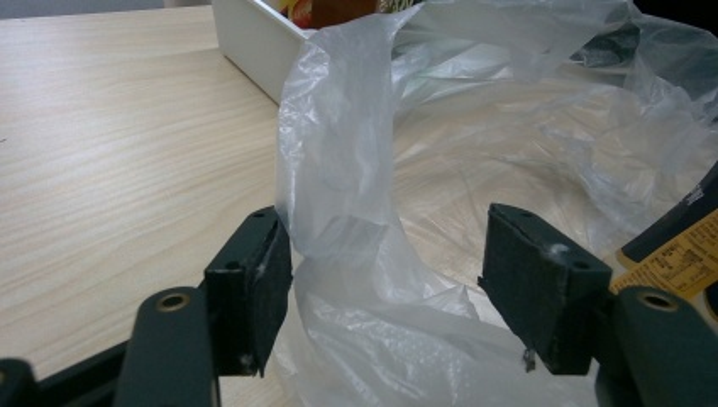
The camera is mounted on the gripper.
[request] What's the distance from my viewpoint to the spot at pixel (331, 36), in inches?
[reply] 4.1
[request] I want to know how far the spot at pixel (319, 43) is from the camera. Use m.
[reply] 0.101
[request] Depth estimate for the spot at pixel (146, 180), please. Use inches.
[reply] 9.3
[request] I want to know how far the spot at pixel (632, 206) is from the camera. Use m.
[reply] 0.270
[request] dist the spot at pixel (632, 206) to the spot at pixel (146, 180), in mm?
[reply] 342
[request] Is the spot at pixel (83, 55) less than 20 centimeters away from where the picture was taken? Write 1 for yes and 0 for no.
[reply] 0
